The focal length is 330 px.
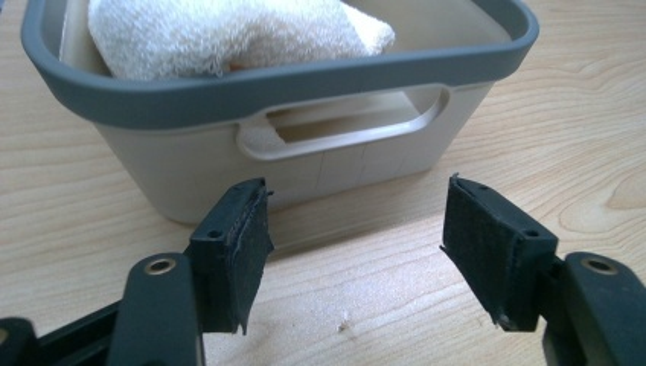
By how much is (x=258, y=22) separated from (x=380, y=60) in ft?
0.134

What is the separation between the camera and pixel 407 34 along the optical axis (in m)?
0.230

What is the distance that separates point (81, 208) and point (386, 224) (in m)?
0.156

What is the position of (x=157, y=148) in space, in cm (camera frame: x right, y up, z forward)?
(-5.6, 1.2, 11.1)

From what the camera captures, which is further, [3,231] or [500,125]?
[500,125]

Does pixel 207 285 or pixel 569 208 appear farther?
pixel 569 208

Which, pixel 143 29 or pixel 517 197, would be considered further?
pixel 517 197

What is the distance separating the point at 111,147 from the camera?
11.6 centimetres

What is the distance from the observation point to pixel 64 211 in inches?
6.34

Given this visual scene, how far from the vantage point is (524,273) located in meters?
0.071

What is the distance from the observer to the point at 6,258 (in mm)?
145

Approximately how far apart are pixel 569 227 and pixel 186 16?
8.71 inches

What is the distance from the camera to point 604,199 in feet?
0.690

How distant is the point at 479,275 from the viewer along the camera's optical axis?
84mm

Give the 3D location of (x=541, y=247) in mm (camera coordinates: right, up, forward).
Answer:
(46, -14, 69)

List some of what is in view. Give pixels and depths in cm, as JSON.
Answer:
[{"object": "towel", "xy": [230, 34], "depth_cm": 9.1}, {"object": "bin", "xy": [189, 162], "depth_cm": 12.0}]

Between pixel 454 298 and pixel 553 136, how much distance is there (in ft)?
0.531

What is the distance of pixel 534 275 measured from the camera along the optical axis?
71 mm
